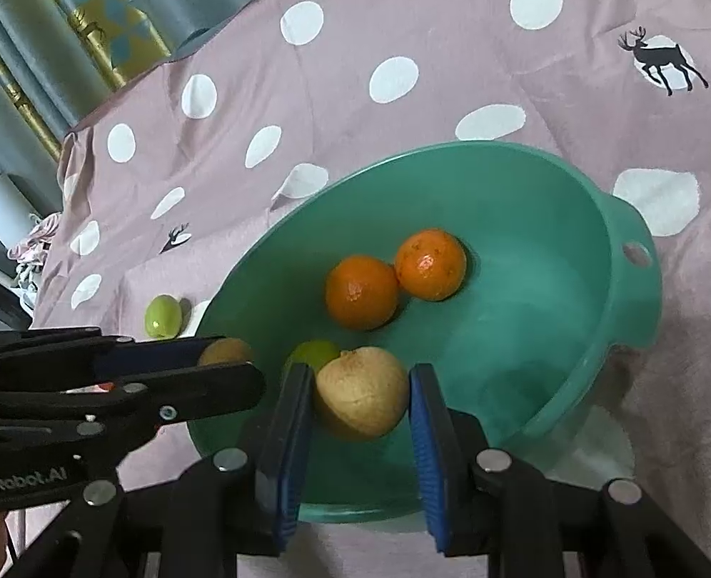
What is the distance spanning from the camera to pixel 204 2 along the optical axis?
85.7 cm

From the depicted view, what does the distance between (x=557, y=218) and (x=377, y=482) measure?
15.3 cm

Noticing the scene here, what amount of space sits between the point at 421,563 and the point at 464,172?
0.20 m

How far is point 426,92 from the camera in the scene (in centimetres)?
46.1

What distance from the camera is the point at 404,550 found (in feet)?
0.56

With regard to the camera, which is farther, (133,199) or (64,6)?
(64,6)

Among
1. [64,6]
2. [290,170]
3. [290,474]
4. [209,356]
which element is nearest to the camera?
[290,474]

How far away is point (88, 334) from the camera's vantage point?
17.3 cm

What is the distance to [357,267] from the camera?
26.1 cm

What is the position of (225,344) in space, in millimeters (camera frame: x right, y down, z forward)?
(-51, 22, 167)

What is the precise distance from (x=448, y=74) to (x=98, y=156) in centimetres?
63.7

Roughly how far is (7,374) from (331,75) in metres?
0.53

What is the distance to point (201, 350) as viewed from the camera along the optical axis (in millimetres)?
173

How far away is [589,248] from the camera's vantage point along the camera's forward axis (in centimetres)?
17.3

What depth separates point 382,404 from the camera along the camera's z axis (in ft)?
0.35

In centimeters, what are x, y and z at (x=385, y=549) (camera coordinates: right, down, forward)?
(1.3, 11.8, 17.3)

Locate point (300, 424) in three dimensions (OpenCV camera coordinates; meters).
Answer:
(-0.012, 0.031, 0.096)

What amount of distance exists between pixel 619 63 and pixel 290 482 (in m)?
0.45

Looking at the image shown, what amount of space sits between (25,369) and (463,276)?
231 mm

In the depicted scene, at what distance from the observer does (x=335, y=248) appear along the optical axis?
11.03 inches

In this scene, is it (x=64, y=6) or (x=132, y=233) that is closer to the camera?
(x=132, y=233)

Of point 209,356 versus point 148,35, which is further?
point 148,35

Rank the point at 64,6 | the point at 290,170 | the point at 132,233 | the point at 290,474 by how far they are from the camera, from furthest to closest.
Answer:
the point at 64,6 > the point at 132,233 > the point at 290,170 > the point at 290,474
